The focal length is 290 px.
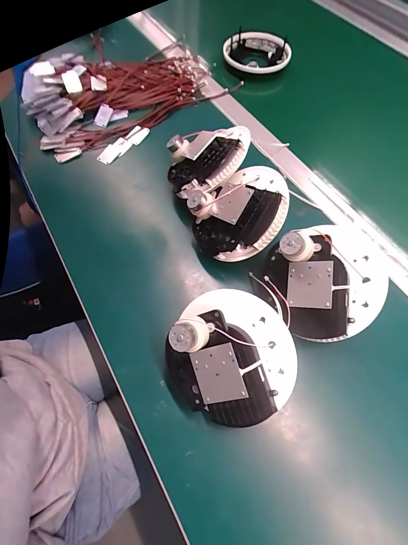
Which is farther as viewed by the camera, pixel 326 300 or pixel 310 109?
pixel 310 109

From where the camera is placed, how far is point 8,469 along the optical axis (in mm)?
244

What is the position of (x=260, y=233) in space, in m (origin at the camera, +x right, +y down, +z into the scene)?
(0.062, -0.043, 0.315)

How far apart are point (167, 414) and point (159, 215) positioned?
0.32 meters

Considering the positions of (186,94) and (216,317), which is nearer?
(216,317)

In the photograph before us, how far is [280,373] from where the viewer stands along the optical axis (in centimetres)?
25.4

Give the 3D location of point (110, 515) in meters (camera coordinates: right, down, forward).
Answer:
(-0.131, 0.339, 0.398)

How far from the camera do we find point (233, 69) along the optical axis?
0.59 m

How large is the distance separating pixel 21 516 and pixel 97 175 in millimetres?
427

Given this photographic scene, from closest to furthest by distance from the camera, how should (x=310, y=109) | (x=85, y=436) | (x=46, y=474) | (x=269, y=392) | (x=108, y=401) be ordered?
1. (x=269, y=392)
2. (x=46, y=474)
3. (x=85, y=436)
4. (x=108, y=401)
5. (x=310, y=109)

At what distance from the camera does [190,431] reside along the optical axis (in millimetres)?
290

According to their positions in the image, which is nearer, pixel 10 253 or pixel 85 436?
pixel 85 436

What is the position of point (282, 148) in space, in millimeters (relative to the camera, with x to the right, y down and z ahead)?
(128, -203, 468)

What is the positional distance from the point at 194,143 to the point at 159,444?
36.6 cm

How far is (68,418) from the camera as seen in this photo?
360 mm

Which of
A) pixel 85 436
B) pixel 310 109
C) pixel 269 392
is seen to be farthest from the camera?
pixel 310 109

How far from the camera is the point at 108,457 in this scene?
1.310ft

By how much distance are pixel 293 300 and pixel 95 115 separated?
1.503ft

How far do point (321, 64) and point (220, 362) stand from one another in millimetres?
731

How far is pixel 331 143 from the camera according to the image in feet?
3.27

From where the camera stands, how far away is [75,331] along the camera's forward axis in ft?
1.49

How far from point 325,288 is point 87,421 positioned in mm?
363

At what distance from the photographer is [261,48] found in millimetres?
594
